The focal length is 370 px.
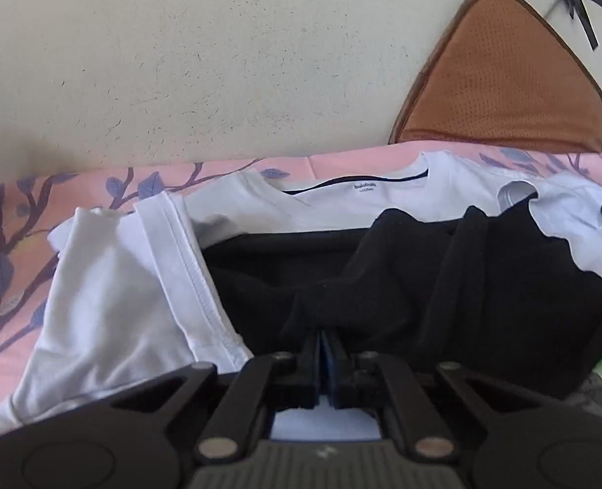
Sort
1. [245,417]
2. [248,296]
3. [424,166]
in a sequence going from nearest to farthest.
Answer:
[245,417] < [248,296] < [424,166]

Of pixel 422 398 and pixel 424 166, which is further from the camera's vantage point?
pixel 424 166

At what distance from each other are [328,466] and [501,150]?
400 millimetres

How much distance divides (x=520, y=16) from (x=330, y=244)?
0.339m

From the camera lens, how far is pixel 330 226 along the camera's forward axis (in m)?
0.244

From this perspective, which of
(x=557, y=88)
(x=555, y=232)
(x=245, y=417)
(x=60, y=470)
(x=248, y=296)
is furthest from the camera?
(x=557, y=88)

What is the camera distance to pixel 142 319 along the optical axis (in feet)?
0.458

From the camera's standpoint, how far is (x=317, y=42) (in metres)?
0.285

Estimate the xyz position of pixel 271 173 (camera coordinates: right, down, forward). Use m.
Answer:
(-0.025, -0.060, 0.309)

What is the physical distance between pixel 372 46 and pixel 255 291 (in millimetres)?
256

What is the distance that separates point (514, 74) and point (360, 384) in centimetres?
39.0

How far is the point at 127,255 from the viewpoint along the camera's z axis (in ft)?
0.521

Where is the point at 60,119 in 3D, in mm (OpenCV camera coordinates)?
(-215, -111, 261)

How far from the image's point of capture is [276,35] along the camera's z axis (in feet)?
0.896

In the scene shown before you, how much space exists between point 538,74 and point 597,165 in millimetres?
154

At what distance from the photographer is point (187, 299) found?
0.151 metres

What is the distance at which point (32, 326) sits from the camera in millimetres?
163

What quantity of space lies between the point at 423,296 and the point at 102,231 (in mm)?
157

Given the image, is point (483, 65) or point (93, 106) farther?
point (483, 65)

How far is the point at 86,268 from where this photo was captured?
0.148 meters

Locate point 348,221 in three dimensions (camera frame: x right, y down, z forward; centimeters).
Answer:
(3.2, -1.6, 24.9)

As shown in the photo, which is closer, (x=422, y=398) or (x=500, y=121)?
(x=422, y=398)

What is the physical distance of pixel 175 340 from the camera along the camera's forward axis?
13.9 cm
